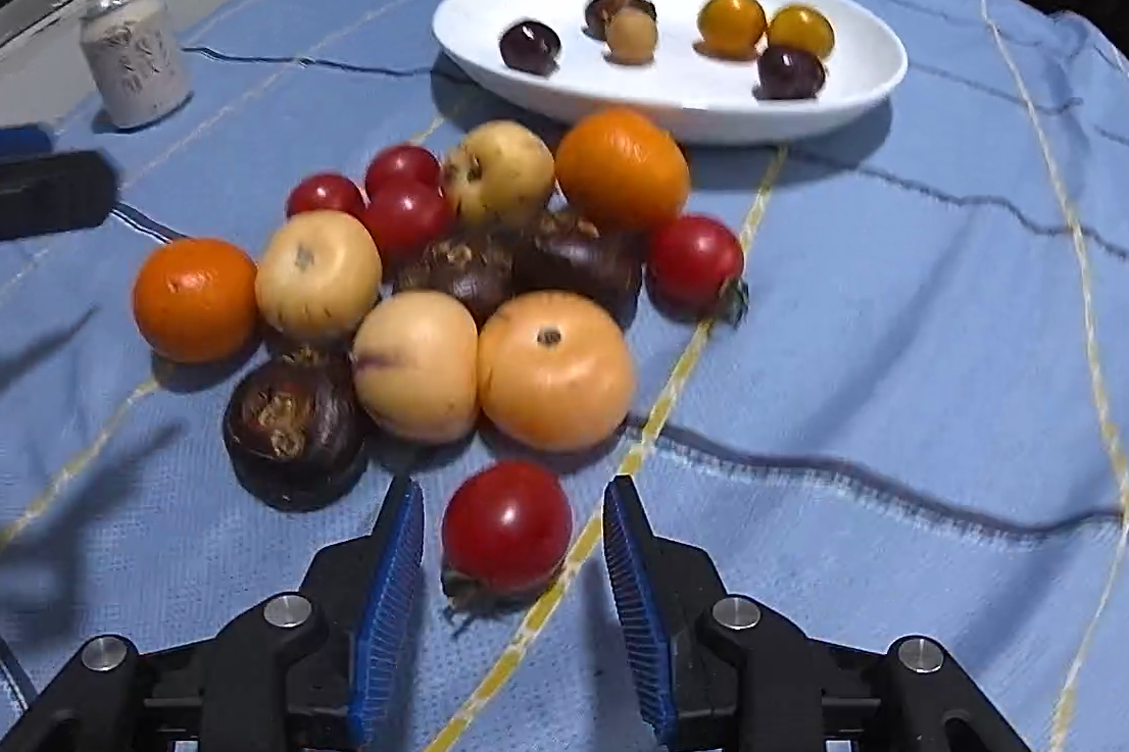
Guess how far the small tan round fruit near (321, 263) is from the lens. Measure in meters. 0.187 m
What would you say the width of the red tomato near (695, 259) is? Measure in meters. 0.030 m
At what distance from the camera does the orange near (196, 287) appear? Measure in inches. 7.1 in
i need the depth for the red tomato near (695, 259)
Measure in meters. 0.187 m
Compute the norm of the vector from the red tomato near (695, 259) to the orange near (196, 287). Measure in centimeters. 15.7 cm
